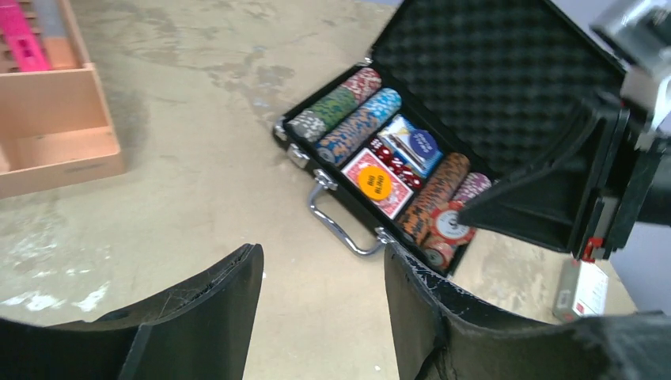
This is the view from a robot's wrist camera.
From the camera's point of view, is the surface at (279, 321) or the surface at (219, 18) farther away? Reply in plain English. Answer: The surface at (219, 18) is the more distant one.
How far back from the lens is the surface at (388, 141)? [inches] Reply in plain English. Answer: Close to 19.3in.
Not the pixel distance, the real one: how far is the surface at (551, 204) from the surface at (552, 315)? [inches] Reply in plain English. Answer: I'd say 14.7in.
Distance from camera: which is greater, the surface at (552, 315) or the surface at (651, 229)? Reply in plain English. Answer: That would be the surface at (651, 229).
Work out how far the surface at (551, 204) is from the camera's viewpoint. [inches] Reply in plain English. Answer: It's 9.2in away.
